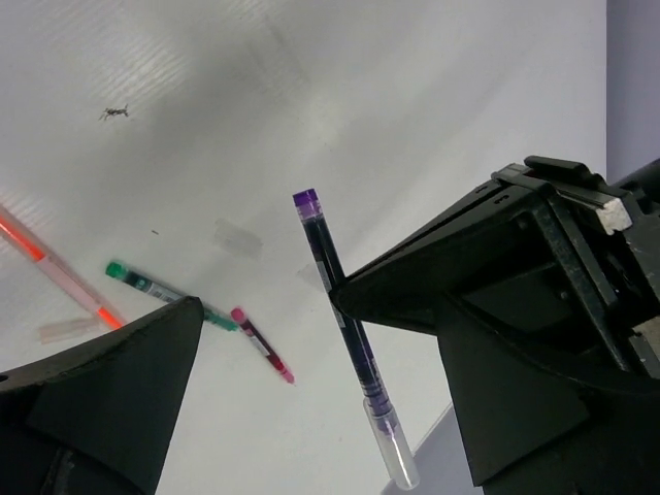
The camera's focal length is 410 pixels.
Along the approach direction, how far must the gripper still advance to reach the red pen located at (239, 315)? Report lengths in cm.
Around 9.7cm forward.
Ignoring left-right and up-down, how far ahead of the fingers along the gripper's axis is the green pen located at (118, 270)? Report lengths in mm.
The green pen located at (118, 270): 79mm.
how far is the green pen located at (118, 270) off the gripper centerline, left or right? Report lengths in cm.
Probably 13.4cm left.
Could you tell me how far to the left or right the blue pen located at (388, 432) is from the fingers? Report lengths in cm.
It's 3.0cm right.
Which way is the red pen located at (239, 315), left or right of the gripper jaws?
Left, I think.
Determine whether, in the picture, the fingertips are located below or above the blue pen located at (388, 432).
The fingertips appear above the blue pen located at (388, 432) in the picture.
